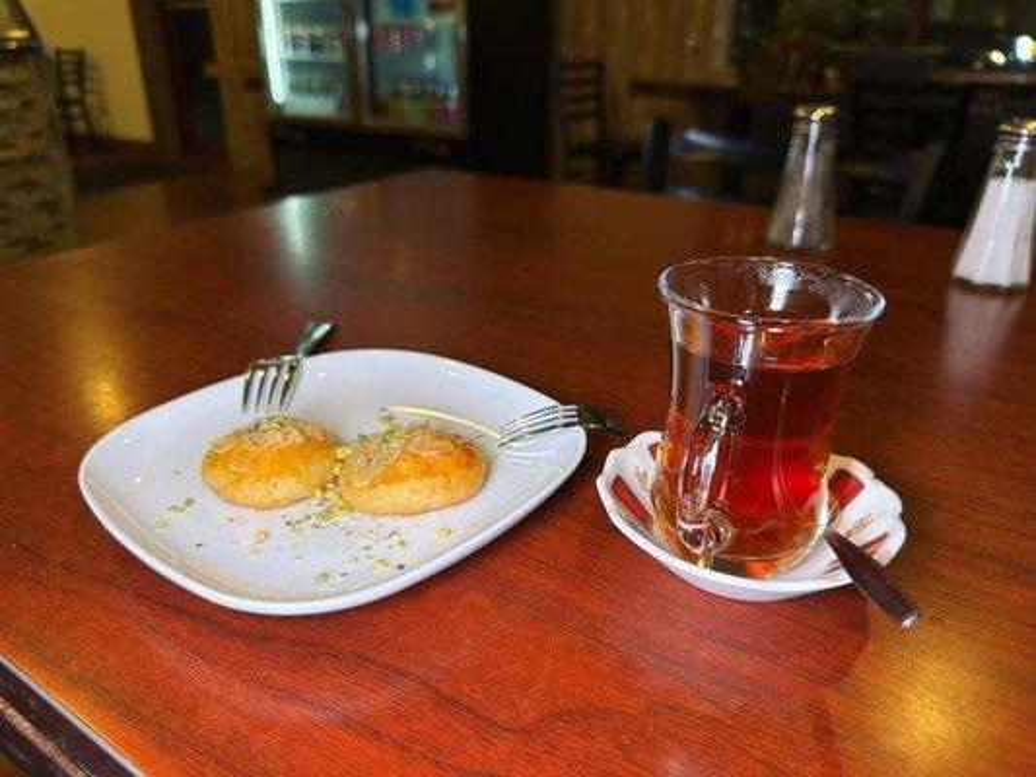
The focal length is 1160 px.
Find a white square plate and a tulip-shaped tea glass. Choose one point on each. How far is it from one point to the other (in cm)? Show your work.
White square plate: pixel (337, 548), depth: about 38.9 cm
Tulip-shaped tea glass: pixel (755, 405), depth: about 37.0 cm
Offset across the image: about 14.5 cm
Depth offset = 38.9 - 37.0 = 1.9 cm
Straight-line distance = sqrt(offset across the image^2 + depth offset^2) = sqrt(14.5^2 + 1.9^2) = 14.6 cm
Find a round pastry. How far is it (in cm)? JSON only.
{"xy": [409, 471], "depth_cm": 40.6}
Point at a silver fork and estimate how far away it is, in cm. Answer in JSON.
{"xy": [558, 422], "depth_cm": 44.7}
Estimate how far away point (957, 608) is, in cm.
36.6
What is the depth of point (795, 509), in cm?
37.3
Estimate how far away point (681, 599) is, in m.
0.368
